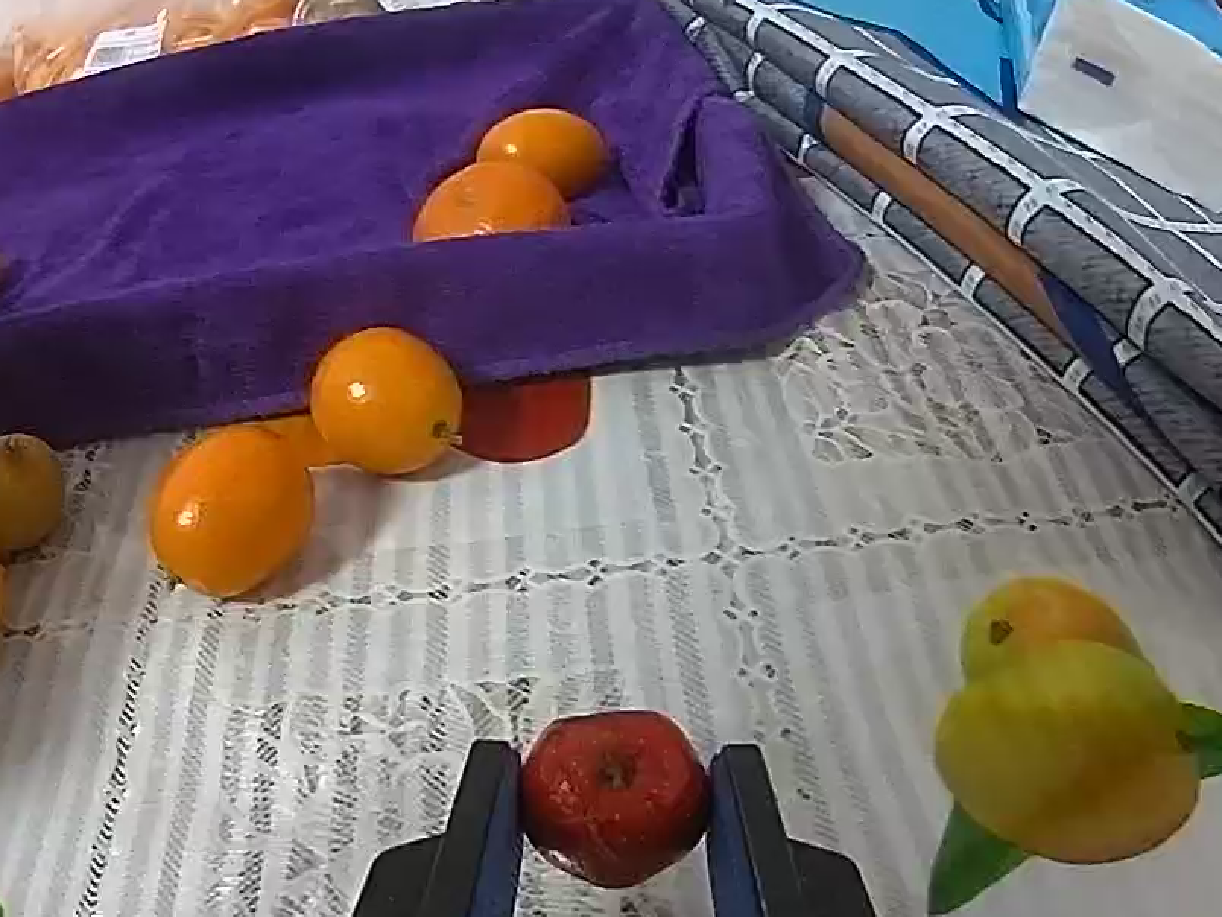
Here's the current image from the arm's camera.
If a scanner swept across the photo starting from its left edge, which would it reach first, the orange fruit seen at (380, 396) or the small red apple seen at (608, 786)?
the orange fruit

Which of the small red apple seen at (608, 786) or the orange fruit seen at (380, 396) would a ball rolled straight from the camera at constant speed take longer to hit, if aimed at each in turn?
the orange fruit

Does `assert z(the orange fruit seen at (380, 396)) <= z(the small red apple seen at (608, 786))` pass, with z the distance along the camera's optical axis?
no

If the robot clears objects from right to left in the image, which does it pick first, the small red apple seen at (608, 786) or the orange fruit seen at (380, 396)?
the small red apple

